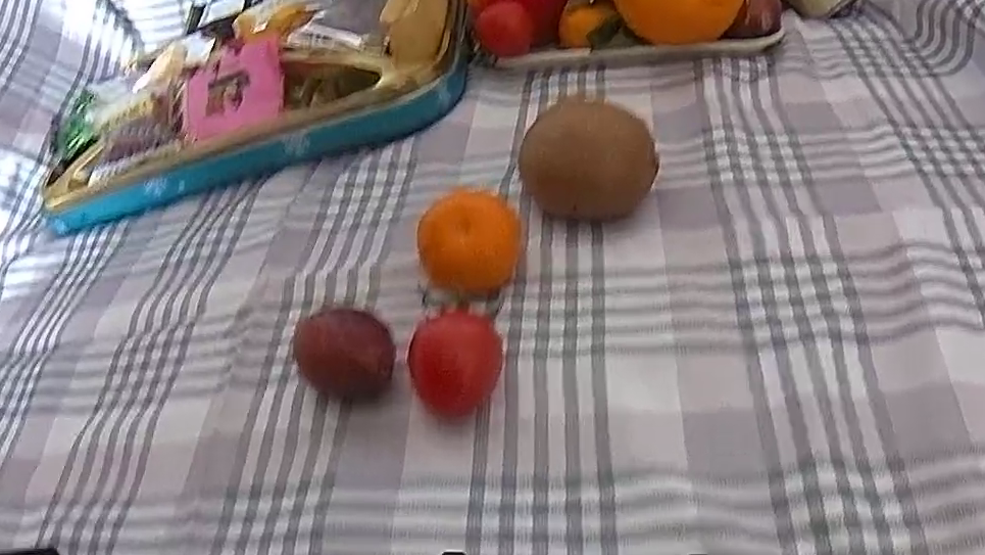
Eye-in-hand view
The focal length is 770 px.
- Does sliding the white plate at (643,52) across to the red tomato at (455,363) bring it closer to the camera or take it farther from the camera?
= closer
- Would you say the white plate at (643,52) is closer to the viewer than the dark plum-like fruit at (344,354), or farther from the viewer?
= farther
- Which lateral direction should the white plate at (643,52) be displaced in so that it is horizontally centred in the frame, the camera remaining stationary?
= left
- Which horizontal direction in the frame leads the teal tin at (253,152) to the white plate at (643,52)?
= right
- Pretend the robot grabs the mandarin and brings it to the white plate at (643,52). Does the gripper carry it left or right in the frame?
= right
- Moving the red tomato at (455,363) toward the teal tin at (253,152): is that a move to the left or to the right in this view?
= left
